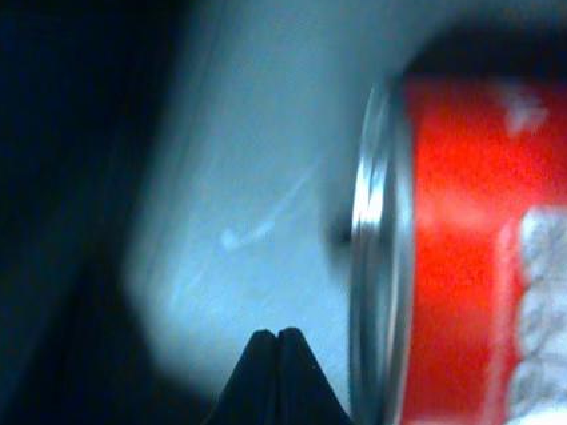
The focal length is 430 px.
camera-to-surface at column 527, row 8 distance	9.7 centimetres.
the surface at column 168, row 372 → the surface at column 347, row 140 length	9.3 centimetres.
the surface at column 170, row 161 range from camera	11.8 centimetres.
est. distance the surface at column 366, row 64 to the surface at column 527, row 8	3.7 centimetres.
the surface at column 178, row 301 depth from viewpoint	13.1 centimetres.
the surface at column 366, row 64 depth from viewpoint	10.4 centimetres.
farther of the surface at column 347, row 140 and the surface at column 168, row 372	The surface at column 168, row 372.
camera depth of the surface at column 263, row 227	12.1 centimetres.
